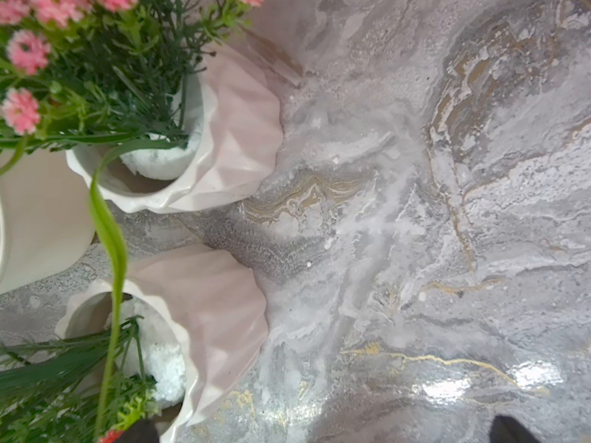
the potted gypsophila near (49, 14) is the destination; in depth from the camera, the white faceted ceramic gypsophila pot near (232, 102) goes closer
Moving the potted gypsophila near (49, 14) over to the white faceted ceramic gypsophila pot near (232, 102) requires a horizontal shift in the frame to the right.
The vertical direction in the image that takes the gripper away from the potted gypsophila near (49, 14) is down.
